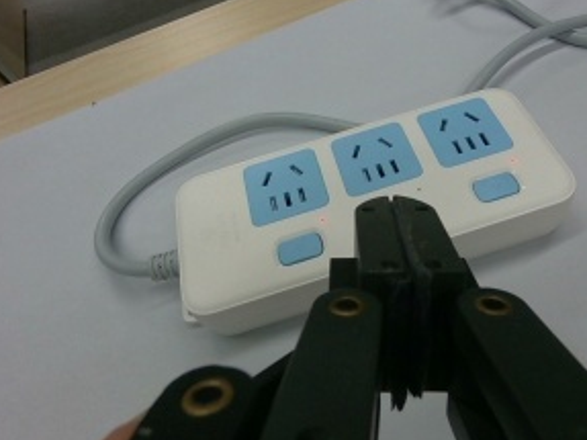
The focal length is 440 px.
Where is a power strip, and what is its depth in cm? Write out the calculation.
Pixel: (230, 226)
Edge pixels: (179, 266), (554, 149)
Size in the image = √((554 - 179)² + (266 - 149)²) = 393 px
Actual size ≈ 16.7 cm
Depth = focal length · actual size / size in the image = 440 · 16.7 / 393 = 18.7 cm
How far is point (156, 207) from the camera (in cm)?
23.8
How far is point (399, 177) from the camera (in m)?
0.192
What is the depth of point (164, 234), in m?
0.227
